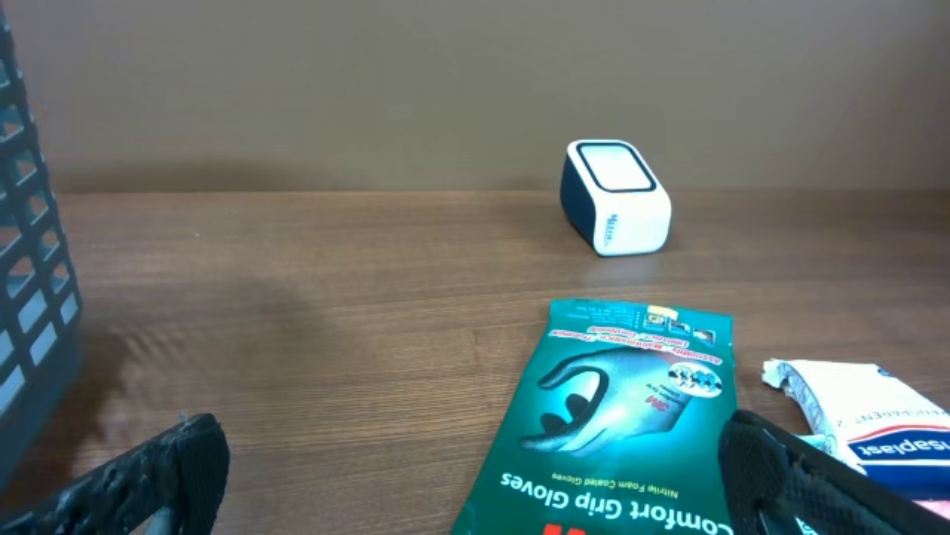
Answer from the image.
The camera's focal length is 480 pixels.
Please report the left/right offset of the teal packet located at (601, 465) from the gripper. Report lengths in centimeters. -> 6.9 cm right
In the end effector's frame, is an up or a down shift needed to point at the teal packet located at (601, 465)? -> down
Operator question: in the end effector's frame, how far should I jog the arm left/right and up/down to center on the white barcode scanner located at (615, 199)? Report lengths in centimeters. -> 13.8 cm right / 7.9 cm down
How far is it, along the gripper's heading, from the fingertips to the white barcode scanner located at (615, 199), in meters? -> ~0.396 m
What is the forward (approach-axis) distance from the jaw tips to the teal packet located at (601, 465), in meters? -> ~0.119 m
